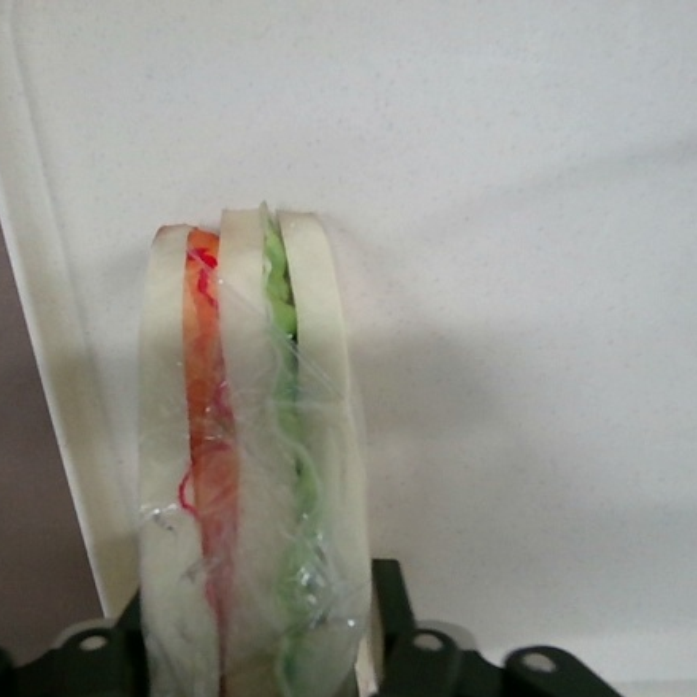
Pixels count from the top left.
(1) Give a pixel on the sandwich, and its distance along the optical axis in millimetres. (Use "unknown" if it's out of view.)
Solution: (250, 524), 122 mm
